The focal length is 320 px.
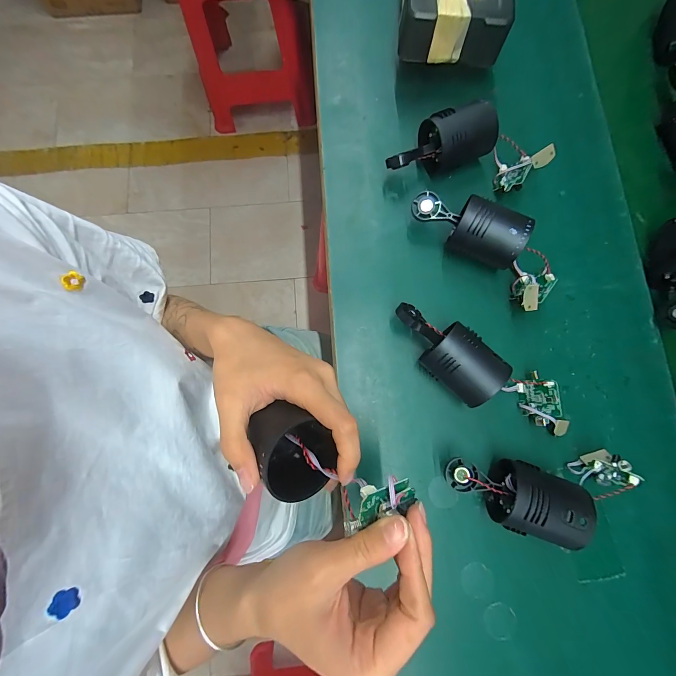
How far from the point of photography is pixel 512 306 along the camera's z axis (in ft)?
1.16

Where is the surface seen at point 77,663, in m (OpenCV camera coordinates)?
(-0.140, 0.175, 0.173)

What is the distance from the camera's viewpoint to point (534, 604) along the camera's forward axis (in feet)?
0.99

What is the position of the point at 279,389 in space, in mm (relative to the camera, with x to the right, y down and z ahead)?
(-37, 33, 206)

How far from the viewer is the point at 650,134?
0.44 m

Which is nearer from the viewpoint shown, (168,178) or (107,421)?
(107,421)

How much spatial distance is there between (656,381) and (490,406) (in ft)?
0.59

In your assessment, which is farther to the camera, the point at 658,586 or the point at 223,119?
the point at 223,119

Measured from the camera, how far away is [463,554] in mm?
308

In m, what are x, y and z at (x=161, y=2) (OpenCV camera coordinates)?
(-0.758, -1.441, 1.380)

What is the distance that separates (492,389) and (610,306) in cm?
20.0

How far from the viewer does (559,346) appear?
0.35m

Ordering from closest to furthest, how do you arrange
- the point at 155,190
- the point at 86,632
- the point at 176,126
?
the point at 86,632 < the point at 155,190 < the point at 176,126

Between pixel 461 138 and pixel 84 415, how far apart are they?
0.43 m

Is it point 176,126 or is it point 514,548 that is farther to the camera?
point 176,126

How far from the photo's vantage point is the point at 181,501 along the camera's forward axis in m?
0.26

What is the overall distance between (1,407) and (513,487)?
1.194 ft

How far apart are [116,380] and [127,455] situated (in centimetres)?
5.4

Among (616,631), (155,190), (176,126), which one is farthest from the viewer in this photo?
(176,126)

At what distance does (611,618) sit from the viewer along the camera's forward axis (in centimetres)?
29.6

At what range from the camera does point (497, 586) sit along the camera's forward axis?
303 millimetres

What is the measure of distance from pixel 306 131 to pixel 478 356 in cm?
129.1

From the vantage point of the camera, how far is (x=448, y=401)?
1.094 ft
